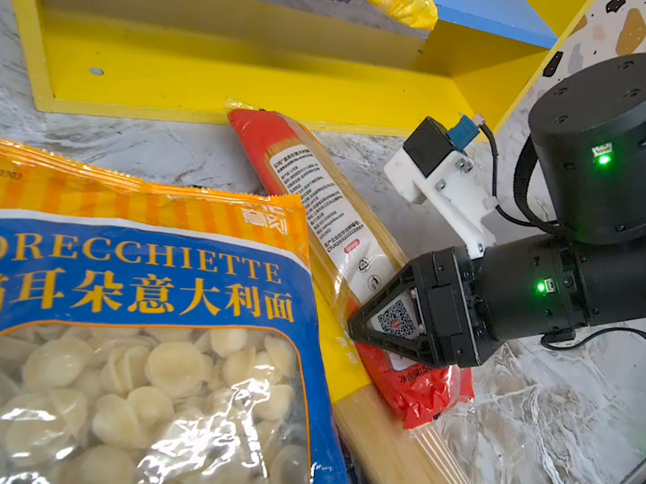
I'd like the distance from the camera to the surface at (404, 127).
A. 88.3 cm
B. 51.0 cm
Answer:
B
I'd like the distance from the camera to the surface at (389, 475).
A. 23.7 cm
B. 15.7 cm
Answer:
A
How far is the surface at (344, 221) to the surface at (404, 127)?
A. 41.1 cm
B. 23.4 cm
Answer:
B
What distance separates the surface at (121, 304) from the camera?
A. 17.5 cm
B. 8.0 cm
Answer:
A
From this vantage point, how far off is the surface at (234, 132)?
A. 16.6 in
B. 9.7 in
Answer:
A
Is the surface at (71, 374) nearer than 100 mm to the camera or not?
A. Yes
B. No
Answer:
B
